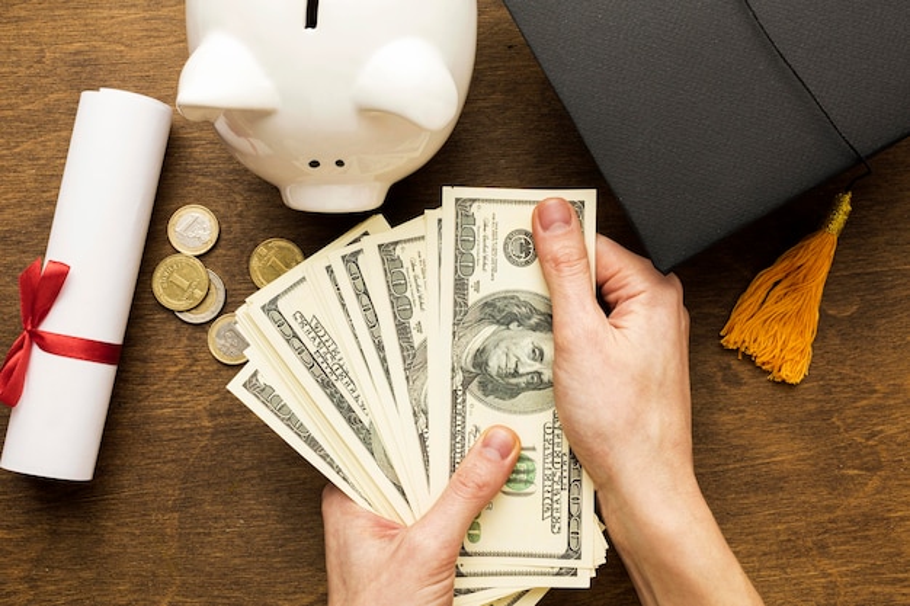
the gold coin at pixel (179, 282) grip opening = 2.5 centimeters
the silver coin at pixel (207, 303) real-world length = 2.3 centimeters
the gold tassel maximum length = 8.2 centimeters
